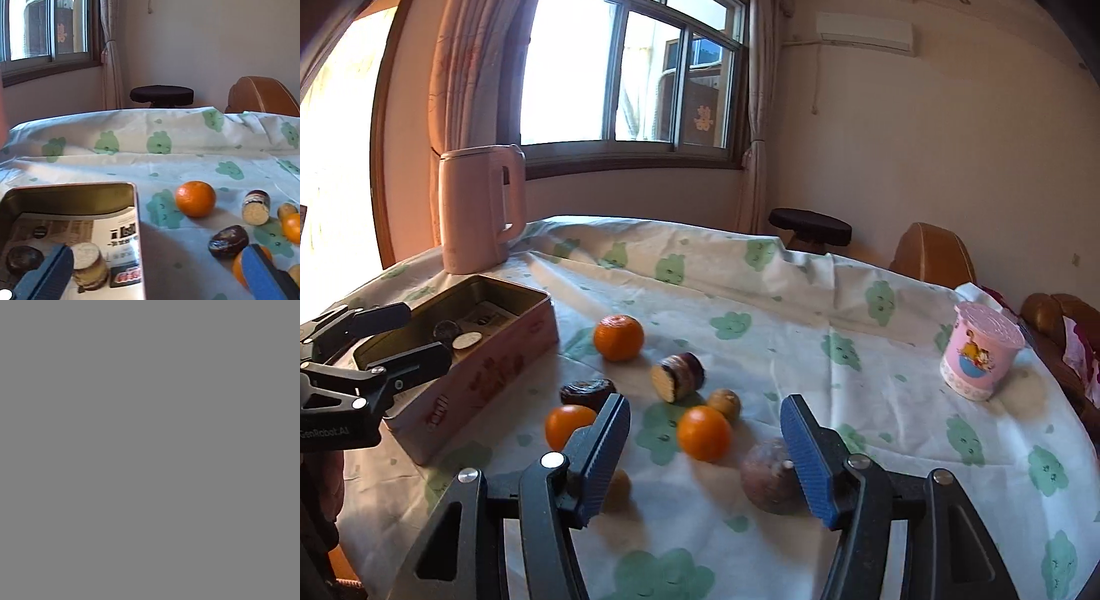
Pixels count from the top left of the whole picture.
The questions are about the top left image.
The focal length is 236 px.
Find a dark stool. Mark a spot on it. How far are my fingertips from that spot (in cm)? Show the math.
Where the fingertips would meet: at (155, 244), depth ~ 13.1 cm
Dark stool: at (162, 96), depth ~ 194.3 cm
Forward = object depth - fingertip depth = 194.3 - 13.1 = 181.2 cm
Right of the fingertips ~ 5.4 cm
Down from the fingertips ~ -78.8 cm
Straight-line distance = sqrt(forward**2 + right**2 + down**2) = sqrt(181.2**2 + 5.4**2 + (-78.8)**2) = 197.7 cm
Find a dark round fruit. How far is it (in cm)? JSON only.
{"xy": [23, 259], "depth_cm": 17.5}
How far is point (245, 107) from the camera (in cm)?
152.5
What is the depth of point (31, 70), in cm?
123.7
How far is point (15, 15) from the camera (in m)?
1.04
